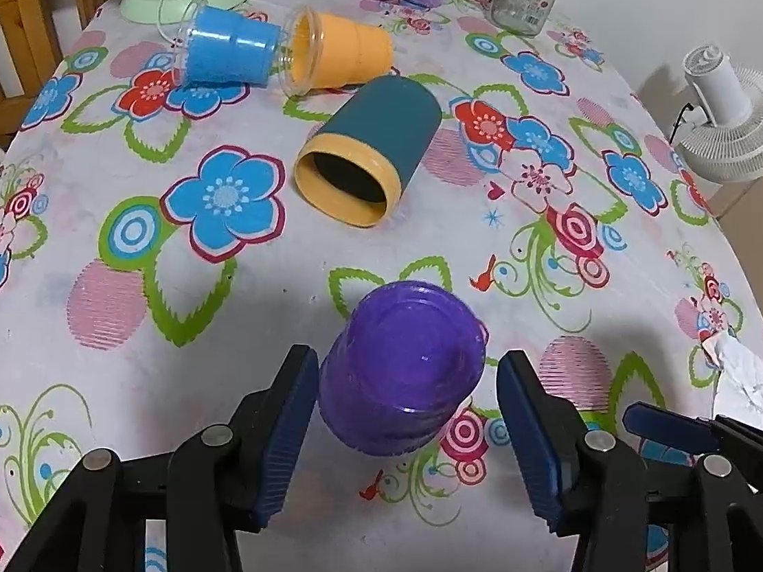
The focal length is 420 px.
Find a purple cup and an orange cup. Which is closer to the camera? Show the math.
Purple cup: pixel (407, 369), depth ~ 14.2 cm
Orange cup: pixel (342, 53), depth ~ 29.9 cm
Depths: 14.2 < 29.9
Closer: purple cup
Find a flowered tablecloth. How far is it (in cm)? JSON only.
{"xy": [235, 317], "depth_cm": 21.9}
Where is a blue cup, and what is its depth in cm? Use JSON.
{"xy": [229, 53], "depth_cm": 28.4}
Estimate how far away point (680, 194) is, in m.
0.391
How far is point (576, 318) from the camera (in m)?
0.269
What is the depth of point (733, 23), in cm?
64.0
